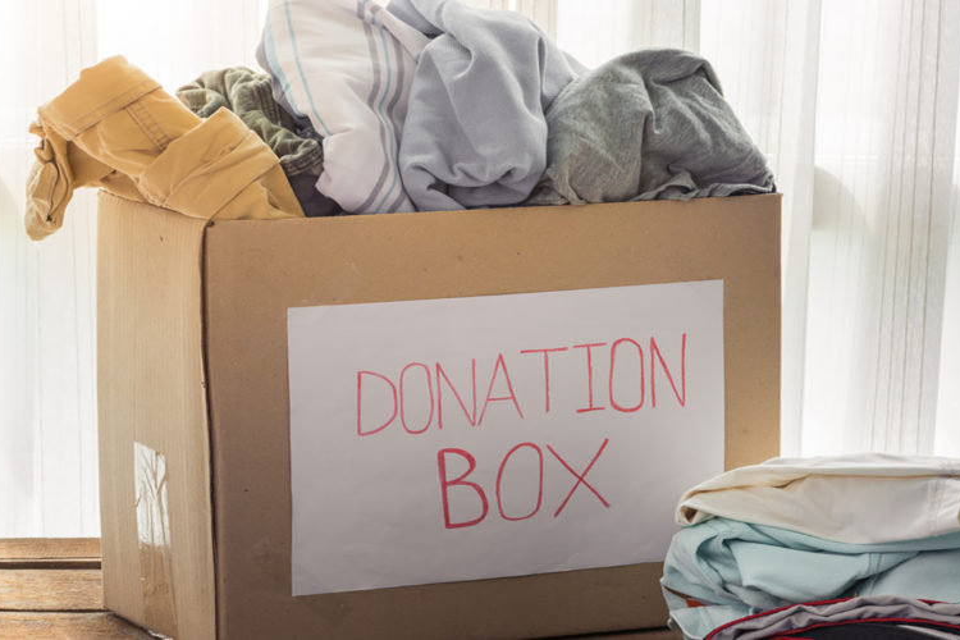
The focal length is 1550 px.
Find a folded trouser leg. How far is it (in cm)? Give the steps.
Location: (149, 154)
Edge pixels: (31, 128), (287, 182)
Apparent span = √((287 - 31)² + (182 - 128)²) = 262 px
Real span ≈ 17.1 cm
Distance from the camera = focal length · real span / apparent span = 1550 · 17.1 / 262 = 101.2 cm
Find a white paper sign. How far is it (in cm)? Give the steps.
Location: (499, 430)
Edge pixels: (292, 476), (722, 384)
Apparent span = √((722 - 292)² + (476 - 384)²) = 440 px
Real span ≈ 30.8 cm
Distance from the camera = focal length · real span / apparent span = 1550 · 30.8 / 440 = 108.5 cm
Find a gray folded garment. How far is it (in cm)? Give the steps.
Location: (648, 136)
Edge pixels: (548, 138), (745, 133)
Apparent span = √((745 - 548)² + (138 - 133)²) = 197 px
Real span ≈ 14.1 cm
Distance from the camera = focal length · real span / apparent span = 1550 · 14.1 / 197 = 110.9 cm
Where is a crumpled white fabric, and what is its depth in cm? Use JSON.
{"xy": [880, 499], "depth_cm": 95.9}
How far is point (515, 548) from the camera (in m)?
1.104
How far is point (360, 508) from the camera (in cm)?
107.0
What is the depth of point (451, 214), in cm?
106.6
